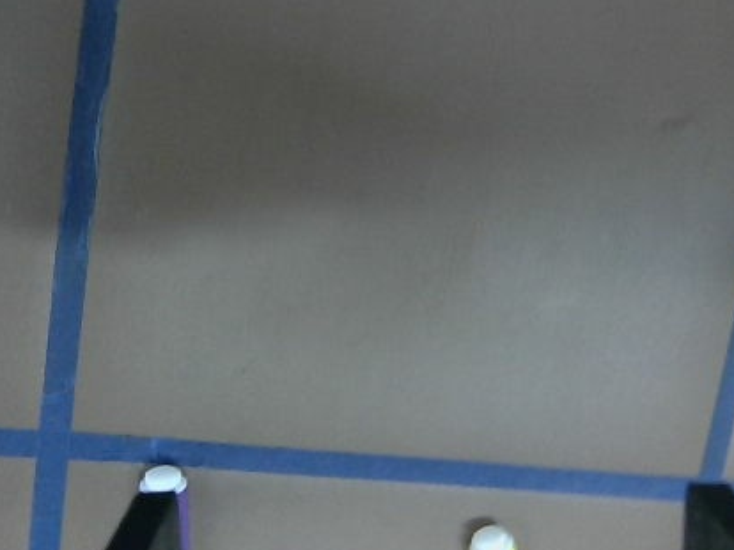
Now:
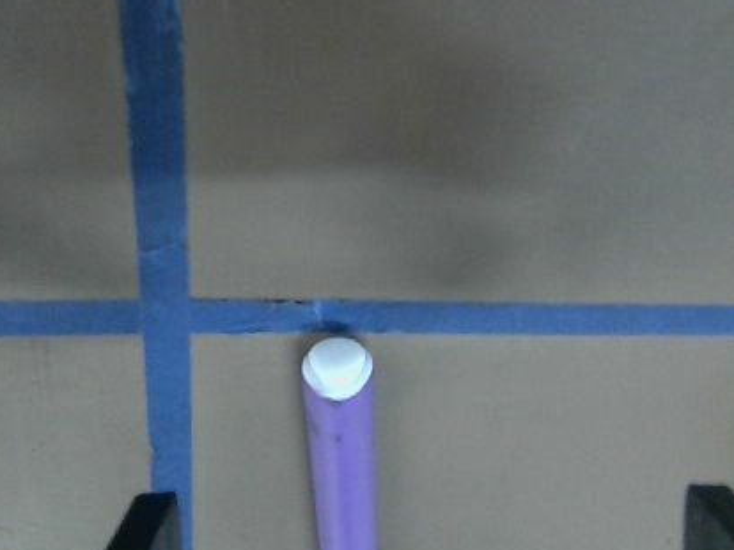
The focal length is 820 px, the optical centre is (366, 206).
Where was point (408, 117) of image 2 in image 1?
[220, 246]
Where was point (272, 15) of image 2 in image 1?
[133, 180]
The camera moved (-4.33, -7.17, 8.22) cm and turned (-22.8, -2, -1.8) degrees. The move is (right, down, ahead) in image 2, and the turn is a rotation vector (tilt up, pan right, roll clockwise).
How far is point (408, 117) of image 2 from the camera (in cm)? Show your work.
Match in image 1: (220, 246)
Lens distortion: small
With the camera's turn undone = (220, 246) rotated by (22.8, 2, 1.8) degrees = (246, -96)
Shift in y = -96 - 117 = -213 px
Pixels from centre = -96 - 206 = -302 px
Depth = (focal length * move down - pixels from centre * move ahead) / shift = (820 * (-7.17) - (-302) * 8.22) / (-213) = (-5879.4 - (-2482.44)) / (-213) = -3396.96 / (-213) = 15.9 cm
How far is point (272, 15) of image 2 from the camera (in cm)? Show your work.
Match in image 1: (133, 180)
Lens distortion: small
With the camera's turn undone = (133, 180) rotated by (22.8, 2, 1.8) degrees = (149, -176)
Shift in y = -176 - 15 = -191 px
Pixels from centre = -176 - 206 = -382 px
Depth = (focal length * move down - pixels from centre * move ahead) / shift = (820 * (-7.17) - (-382) * 8.22) / (-191) = (-5879.4 - (-3140.04)) / (-191) = -2739.36 / (-191) = 14.3 cm
